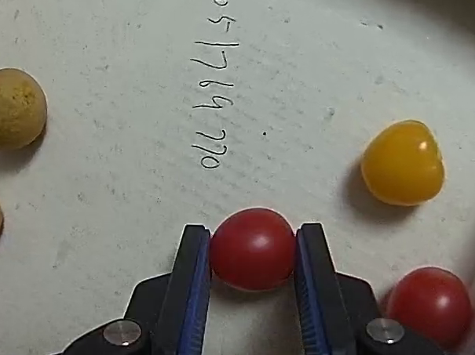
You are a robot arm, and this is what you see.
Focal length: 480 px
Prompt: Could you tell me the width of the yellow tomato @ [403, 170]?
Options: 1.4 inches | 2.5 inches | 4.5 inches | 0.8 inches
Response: 0.8 inches

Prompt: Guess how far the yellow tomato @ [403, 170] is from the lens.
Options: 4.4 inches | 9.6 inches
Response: 4.4 inches

